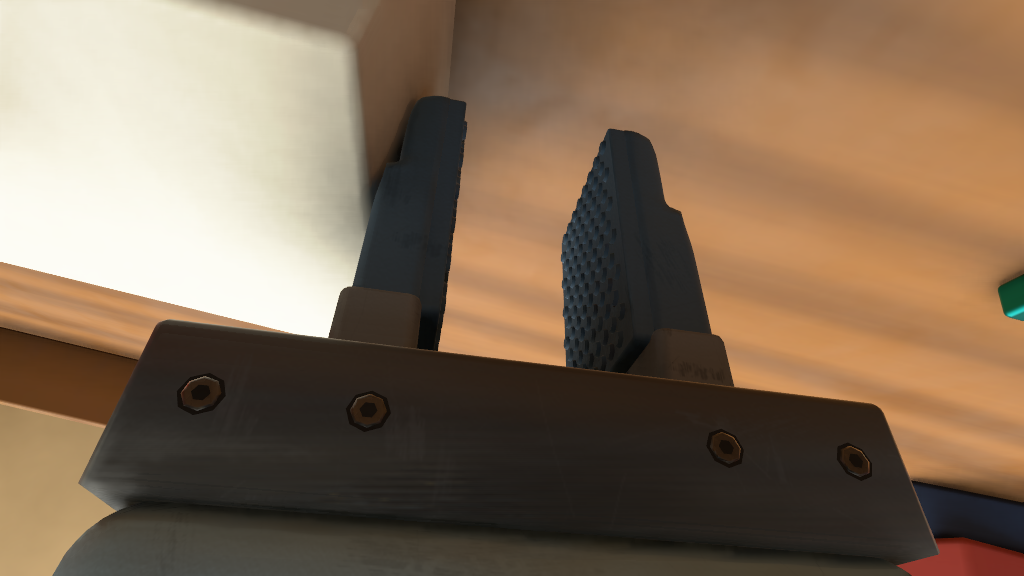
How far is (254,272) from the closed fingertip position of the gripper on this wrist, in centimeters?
6.6

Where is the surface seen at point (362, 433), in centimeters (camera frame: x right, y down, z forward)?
(-1.6, 1.6, 6.1)

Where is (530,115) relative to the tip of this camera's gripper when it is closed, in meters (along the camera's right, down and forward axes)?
(0.003, -0.024, 0.029)

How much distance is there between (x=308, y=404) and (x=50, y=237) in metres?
0.119

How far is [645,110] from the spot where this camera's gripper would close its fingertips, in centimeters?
4.5

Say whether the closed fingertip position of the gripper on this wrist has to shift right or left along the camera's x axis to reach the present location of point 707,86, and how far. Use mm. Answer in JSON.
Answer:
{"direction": "right", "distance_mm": 47}

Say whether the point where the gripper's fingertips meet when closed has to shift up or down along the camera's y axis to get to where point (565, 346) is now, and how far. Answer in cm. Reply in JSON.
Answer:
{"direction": "down", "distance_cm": 3.8}

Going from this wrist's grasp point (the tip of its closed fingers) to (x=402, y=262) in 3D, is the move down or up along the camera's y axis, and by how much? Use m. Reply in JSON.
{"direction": "down", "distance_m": 0.021}

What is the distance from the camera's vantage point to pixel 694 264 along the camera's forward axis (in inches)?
3.78

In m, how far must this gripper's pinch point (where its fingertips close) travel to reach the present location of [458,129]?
0.027

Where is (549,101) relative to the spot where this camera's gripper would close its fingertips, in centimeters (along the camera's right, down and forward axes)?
(0.8, -2.6, 2.3)

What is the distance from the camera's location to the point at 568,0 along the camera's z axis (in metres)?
0.126

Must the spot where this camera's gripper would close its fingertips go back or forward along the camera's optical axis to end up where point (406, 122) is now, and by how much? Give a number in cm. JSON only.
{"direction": "back", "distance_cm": 2.0}

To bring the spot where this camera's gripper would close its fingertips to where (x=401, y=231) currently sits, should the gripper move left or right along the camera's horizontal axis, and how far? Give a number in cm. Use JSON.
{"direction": "left", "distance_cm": 1.9}

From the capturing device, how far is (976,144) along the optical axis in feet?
0.451

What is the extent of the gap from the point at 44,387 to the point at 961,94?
61.9cm

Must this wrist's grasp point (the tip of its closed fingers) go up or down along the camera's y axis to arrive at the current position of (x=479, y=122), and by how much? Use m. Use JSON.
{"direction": "up", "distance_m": 0.024}

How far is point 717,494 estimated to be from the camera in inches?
2.54

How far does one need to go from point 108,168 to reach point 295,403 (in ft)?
0.243

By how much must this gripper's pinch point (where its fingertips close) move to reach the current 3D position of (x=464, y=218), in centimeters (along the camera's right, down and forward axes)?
(-2.0, -0.1, 7.9)
